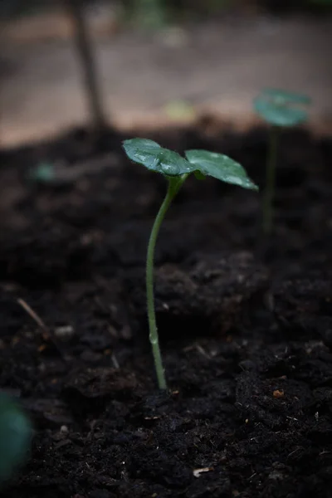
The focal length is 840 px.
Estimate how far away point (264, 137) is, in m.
0.51
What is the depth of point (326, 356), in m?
0.30
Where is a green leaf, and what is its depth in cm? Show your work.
Position in the image: (220, 168)
Edge pixels: (186, 152), (257, 187)
Span in pixels = √((257 − 186)² + (187 − 152)²) = 79 px
True span ≈ 2.6 cm
Depth = focal length × true span / span in pixels = 840 × 2.6 / 79 = 27.6 cm
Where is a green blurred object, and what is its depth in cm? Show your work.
Position in the image: (278, 119)
Edge pixels: (265, 232), (283, 90)
Span in pixels = √((283 − 265)² + (232 − 90)²) = 143 px
True span ≈ 6.7 cm
Depth = focal length × true span / span in pixels = 840 × 6.7 / 143 = 39.4 cm
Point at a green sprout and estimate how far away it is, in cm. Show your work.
Position in the image: (175, 183)
Edge pixels: (160, 388), (187, 151)
Span in pixels = √((187 − 160)² + (388 − 151)²) = 239 px
True span ≈ 7.7 cm
Depth = focal length × true span / span in pixels = 840 × 7.7 / 239 = 27.1 cm
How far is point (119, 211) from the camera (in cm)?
45.3
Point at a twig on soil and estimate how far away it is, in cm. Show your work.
Position in the image: (42, 327)
Edge pixels: (19, 298), (67, 360)
Span in pixels = √((67 − 19)² + (360 − 298)²) = 78 px
True span ≈ 3.2 cm
Depth = focal length × true span / span in pixels = 840 × 3.2 / 78 = 34.5 cm
